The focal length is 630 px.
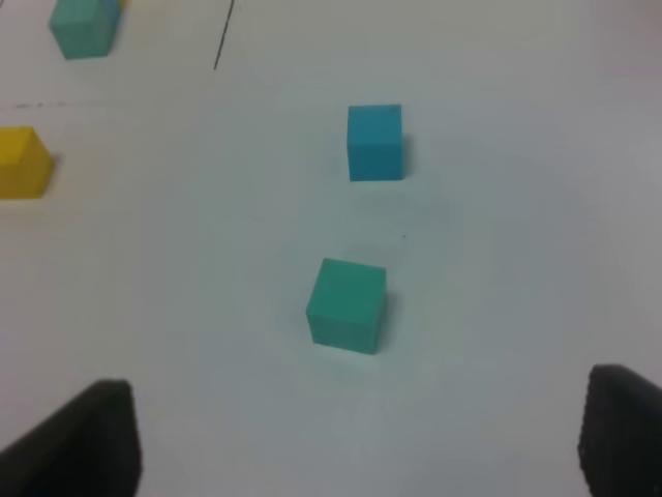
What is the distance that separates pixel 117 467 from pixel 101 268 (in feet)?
1.174

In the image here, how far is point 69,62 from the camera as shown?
0.595 metres

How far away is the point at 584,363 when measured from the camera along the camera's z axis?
1.252 feet

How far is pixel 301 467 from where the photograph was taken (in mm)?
351

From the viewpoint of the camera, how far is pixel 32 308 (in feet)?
1.399

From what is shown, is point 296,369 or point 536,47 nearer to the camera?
point 296,369

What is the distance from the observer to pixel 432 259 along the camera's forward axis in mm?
435

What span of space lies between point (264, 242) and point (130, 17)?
0.331 m

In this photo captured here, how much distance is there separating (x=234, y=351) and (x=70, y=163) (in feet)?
0.752

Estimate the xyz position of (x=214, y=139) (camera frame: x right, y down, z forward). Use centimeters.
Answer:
(-9.8, -9.1, 52.2)

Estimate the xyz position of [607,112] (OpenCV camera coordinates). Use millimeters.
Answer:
(223, -111, 518)

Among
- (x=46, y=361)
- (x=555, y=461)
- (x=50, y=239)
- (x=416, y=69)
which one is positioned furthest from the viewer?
(x=416, y=69)

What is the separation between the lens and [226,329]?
0.409 m

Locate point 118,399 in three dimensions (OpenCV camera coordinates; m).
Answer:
(-0.037, 0.026, 0.110)

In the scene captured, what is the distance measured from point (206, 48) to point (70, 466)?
0.558 metres

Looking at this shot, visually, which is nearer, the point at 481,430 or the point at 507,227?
the point at 481,430

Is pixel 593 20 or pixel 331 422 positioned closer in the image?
pixel 331 422

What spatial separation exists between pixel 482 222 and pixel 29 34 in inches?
18.91

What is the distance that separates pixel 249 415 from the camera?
1.220ft

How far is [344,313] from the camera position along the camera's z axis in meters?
0.362

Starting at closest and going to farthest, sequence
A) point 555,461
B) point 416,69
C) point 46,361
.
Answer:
point 555,461 → point 46,361 → point 416,69

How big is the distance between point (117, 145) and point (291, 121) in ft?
0.472

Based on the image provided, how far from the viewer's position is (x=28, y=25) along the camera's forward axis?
0.635 metres
